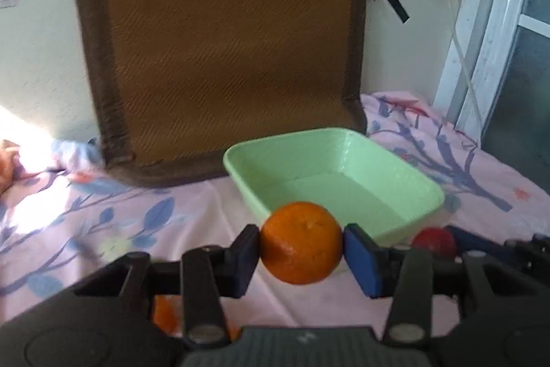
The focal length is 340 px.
Q1. Edge to edge, how wide is the round orange mandarin at (300, 242)?
A. 1.4 inches B. 0.7 inches
A1. A

Q2. I'd like the distance from the camera to the round orange mandarin at (300, 242).
A. 3.2 inches B. 8.9 inches C. 1.9 inches D. 5.3 inches
A2. D

Q3. Depth of the pale green rectangular plastic tub at (416, 188) from the viewer?
A. 4.0 inches B. 7.3 inches C. 13.4 inches
A3. C

Q4. dist the brown woven seat cushion at (221, 45) to the pink tree-print cloth at (70, 227)?
A. 10.7 inches B. 5.0 inches
A4. A

